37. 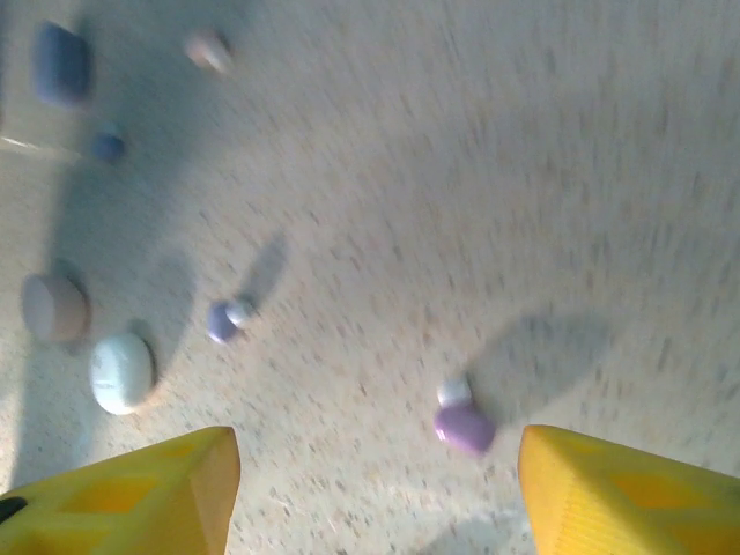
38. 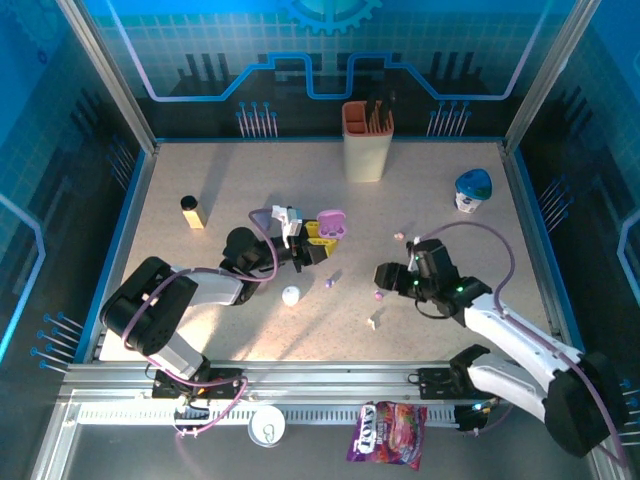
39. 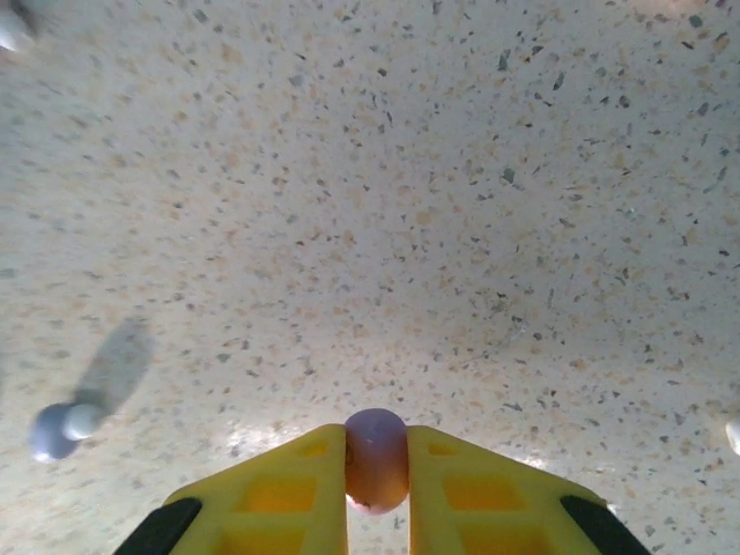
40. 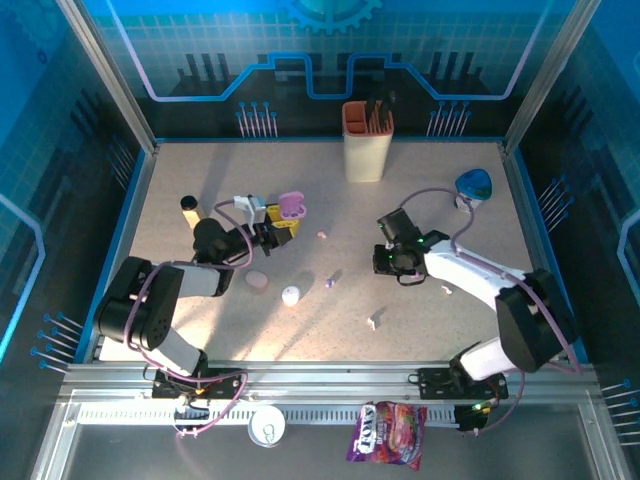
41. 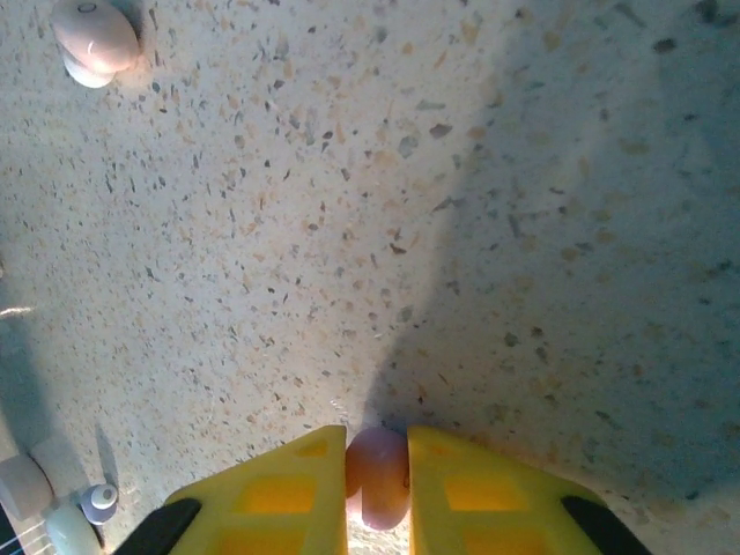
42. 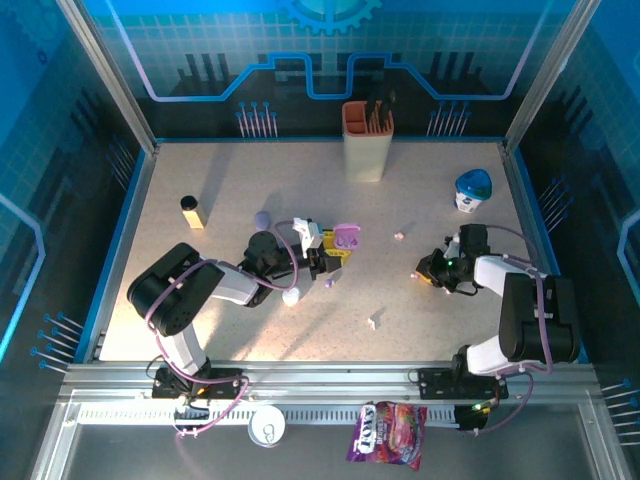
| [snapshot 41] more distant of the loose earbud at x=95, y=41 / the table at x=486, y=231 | loose earbud |
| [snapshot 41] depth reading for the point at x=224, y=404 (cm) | 14.2 |
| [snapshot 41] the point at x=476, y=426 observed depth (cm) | 8.5 |
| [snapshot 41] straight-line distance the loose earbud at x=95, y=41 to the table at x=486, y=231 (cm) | 10.1 |
